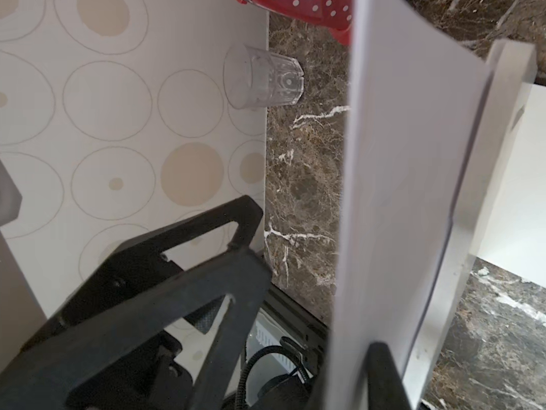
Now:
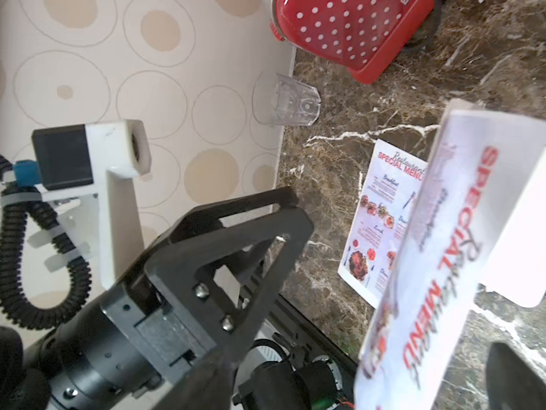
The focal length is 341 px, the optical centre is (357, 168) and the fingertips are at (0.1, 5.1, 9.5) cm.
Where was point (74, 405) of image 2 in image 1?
out of view
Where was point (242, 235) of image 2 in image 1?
[155, 312]
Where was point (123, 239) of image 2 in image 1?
out of view
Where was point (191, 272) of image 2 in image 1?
[60, 400]
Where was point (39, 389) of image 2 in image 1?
out of view
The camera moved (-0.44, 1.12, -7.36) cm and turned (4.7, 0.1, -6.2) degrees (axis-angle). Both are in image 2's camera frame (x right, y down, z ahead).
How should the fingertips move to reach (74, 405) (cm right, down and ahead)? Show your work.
Same point in image 1: out of view, so can't triangulate
Depth ≈ 18.2 cm
Right of the camera ≈ -15.2 cm
Down from the camera ≈ 11.8 cm
Offset = (right, down, depth) − fingertips = (-15.2, 11.8, 18.2) − (0.1, 5.1, 9.5) = (-15.3, 6.7, 8.7) cm
Between the fingers? no
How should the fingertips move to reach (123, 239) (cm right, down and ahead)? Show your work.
Same point in image 1: out of view, so can't triangulate
Depth ≈ 19.3 cm
Right of the camera ≈ -13.3 cm
Down from the camera ≈ 3.8 cm
Offset = (right, down, depth) − fingertips = (-13.3, 3.8, 19.3) − (0.1, 5.1, 9.5) = (-13.4, -1.3, 9.8) cm
Between the fingers? no
